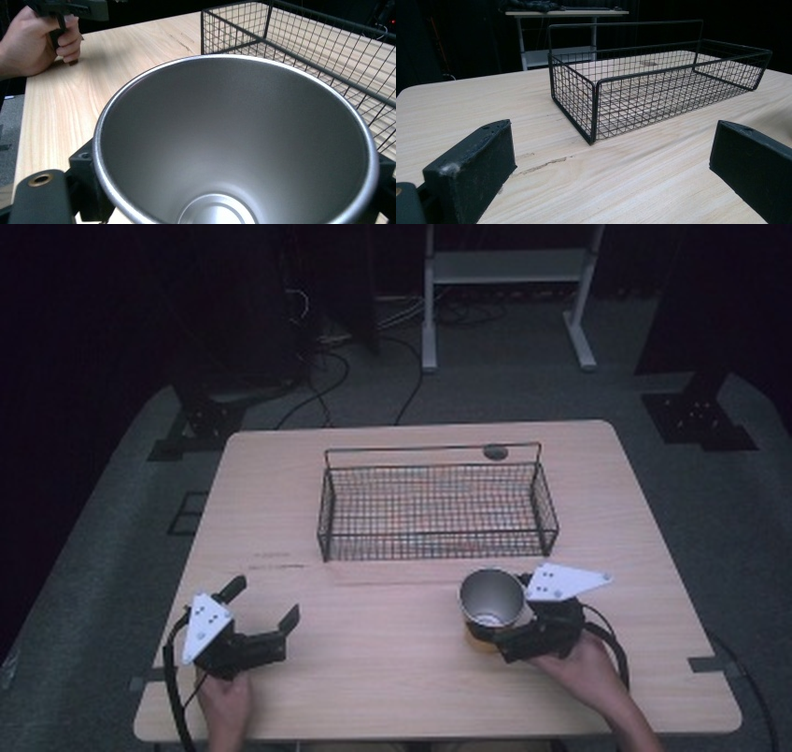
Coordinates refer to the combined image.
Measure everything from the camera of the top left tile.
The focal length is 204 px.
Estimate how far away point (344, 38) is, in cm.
40.7
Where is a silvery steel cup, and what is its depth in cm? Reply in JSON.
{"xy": [234, 140], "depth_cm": 10.7}
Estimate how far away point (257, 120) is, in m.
0.097
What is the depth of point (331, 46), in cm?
38.2
